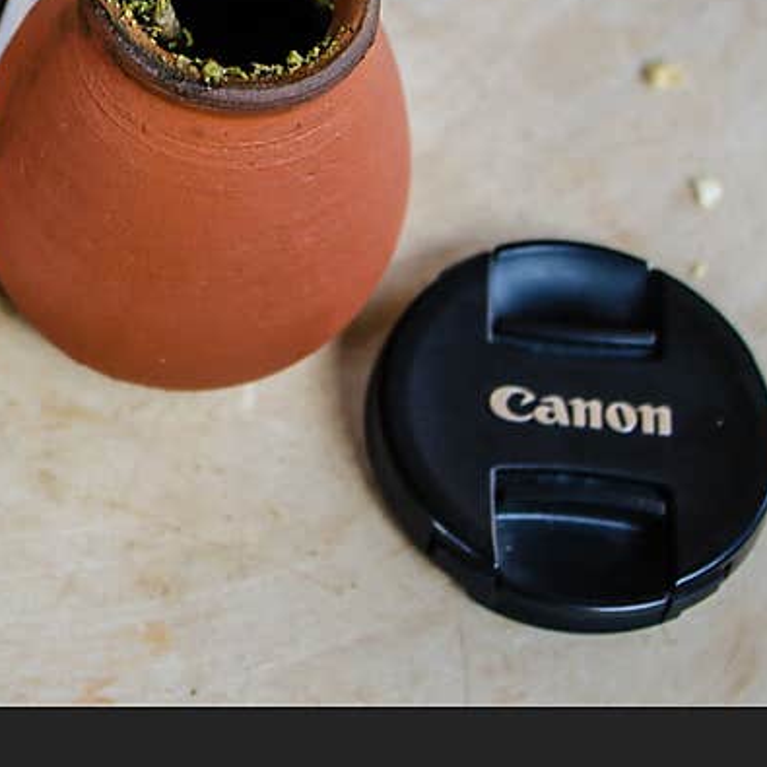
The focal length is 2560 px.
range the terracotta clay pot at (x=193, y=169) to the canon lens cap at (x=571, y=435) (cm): 8.7
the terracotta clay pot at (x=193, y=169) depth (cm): 34.5
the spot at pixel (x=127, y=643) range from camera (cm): 39.6
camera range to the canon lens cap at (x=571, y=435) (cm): 39.2
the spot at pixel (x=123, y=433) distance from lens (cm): 40.9
